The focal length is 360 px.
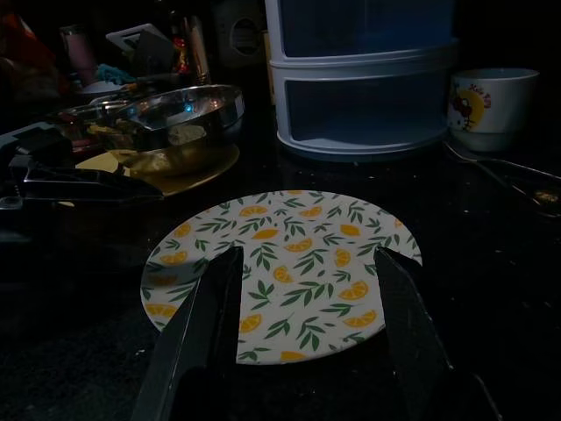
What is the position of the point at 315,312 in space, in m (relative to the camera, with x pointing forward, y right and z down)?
(0.202, 0.019, 0.066)

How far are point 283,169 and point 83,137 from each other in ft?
1.06

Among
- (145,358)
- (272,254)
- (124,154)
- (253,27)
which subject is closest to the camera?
(145,358)

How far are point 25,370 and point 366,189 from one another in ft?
0.96

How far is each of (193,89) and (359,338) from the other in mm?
387

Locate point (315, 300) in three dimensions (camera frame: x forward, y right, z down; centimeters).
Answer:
(21.1, 2.0, 6.1)

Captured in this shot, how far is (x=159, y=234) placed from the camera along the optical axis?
30.4cm

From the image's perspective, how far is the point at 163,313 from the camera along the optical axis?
8.23 inches

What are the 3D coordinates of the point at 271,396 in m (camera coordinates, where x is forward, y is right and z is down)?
(0.158, -0.004, 0.090)

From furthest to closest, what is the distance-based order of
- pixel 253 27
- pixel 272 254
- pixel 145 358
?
pixel 253 27 > pixel 272 254 > pixel 145 358

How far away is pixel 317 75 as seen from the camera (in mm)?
383

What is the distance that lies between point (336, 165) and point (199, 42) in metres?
0.41

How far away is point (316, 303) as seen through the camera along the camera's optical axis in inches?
8.22

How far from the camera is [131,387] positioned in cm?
17.2

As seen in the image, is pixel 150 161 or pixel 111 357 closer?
pixel 111 357

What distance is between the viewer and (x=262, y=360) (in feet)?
0.55

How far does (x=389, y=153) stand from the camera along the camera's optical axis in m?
0.40

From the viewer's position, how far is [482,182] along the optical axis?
0.33 m

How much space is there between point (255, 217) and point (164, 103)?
0.23 m

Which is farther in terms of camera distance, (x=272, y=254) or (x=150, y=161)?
(x=150, y=161)

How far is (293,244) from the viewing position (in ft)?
0.89

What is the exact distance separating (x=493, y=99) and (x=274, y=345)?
1.118ft

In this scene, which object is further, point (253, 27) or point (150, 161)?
point (253, 27)
